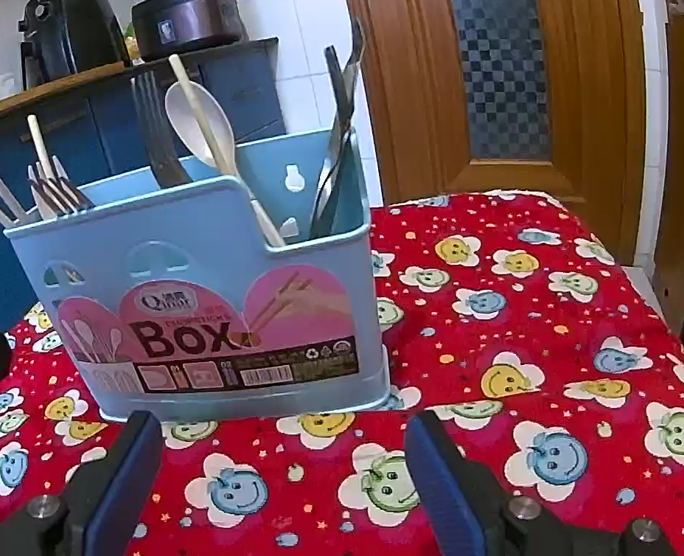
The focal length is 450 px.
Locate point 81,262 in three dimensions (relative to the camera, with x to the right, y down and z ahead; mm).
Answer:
(-128, -9, 197)

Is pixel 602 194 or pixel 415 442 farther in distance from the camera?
pixel 602 194

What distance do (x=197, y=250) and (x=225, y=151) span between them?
65 mm

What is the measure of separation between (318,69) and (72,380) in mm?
1295

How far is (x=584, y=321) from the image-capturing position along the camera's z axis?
10.47 inches

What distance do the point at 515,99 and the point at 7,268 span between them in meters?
1.324

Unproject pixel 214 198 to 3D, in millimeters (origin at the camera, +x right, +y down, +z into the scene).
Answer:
(-53, -33, 181)

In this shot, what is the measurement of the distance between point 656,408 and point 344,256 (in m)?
0.181

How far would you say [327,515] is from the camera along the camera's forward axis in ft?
0.586

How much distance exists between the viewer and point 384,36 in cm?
120.6

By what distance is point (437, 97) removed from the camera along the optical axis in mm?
1264

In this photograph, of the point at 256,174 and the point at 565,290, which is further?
the point at 565,290

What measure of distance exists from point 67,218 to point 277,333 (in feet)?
0.385

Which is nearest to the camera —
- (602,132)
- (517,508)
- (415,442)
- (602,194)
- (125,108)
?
(517,508)

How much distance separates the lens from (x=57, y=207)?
22.7 cm

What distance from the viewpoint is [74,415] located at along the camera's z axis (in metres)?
0.266

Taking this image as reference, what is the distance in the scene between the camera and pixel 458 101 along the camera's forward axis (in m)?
1.253

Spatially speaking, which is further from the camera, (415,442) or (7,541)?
(415,442)

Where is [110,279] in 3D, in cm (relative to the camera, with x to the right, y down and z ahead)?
(-11.2, 0.0, 19.9)

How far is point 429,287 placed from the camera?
339 mm

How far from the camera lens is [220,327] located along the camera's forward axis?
21.2cm

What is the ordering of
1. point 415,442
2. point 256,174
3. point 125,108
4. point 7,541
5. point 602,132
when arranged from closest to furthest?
point 7,541
point 415,442
point 256,174
point 125,108
point 602,132

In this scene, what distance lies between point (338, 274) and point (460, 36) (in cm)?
122.6
